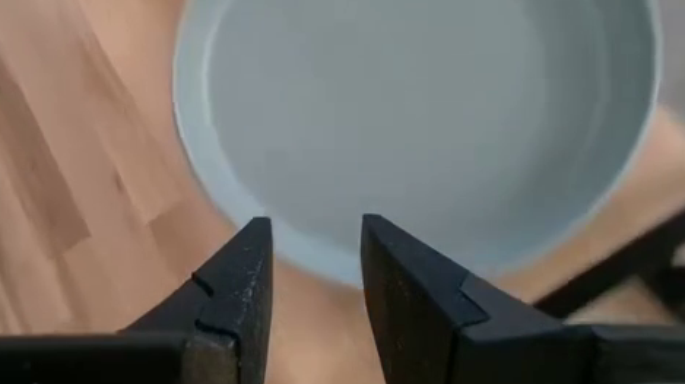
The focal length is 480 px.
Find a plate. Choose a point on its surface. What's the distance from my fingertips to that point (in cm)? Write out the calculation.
Where the fingertips would meet: at (319, 237), depth ≈ 10.9 cm
Plate: at (425, 66), depth ≈ 20.8 cm
Forward = object depth - fingertip depth = 20.8 - 10.9 = 9.9 cm
Right of the fingertips ≈ 5.6 cm
Down from the fingertips ≈ -5.8 cm
Distance = sqrt(forward^2 + right^2 + down^2) = sqrt(9.9^2 + 5.6^2 + (-5.8)^2) = 12.8 cm
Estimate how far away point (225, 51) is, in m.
0.222
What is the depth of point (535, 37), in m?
0.199
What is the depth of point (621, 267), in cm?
16.5
